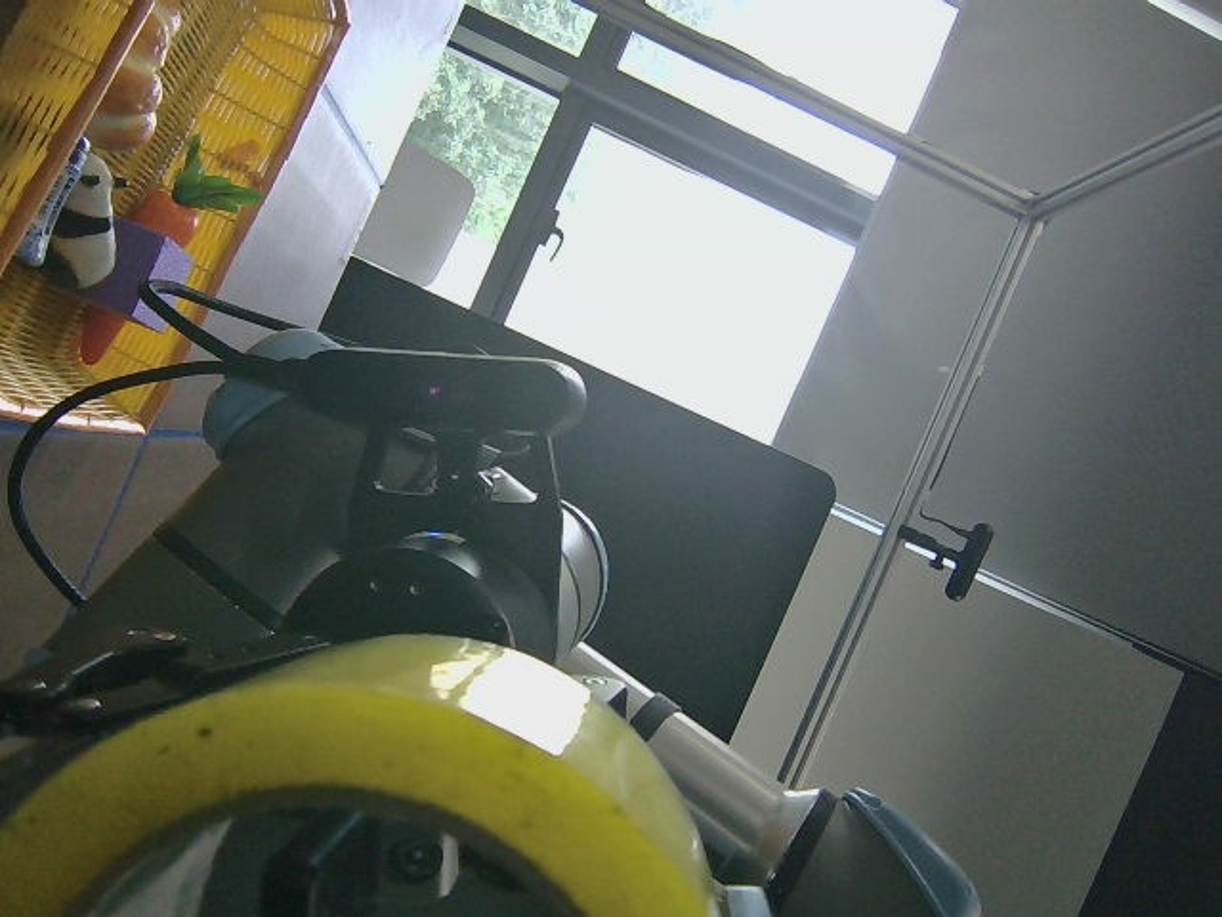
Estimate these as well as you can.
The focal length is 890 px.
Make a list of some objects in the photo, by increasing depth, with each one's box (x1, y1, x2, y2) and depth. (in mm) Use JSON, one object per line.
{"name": "panda toy", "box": [50, 153, 124, 288], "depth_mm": 552}
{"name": "purple block", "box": [78, 218, 193, 331], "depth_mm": 608}
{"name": "yellow wicker basket", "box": [0, 0, 348, 432], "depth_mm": 721}

